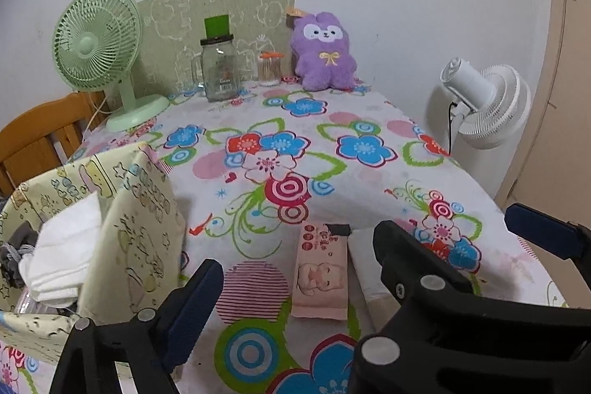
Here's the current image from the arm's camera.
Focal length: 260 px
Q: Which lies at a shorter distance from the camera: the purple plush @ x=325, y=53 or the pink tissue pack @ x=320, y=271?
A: The pink tissue pack.
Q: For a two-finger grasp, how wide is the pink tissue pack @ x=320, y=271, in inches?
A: 1.5 inches.
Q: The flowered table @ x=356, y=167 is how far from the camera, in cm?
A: 30.5 centimeters.
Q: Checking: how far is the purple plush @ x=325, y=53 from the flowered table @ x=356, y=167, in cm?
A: 33.3 centimeters.
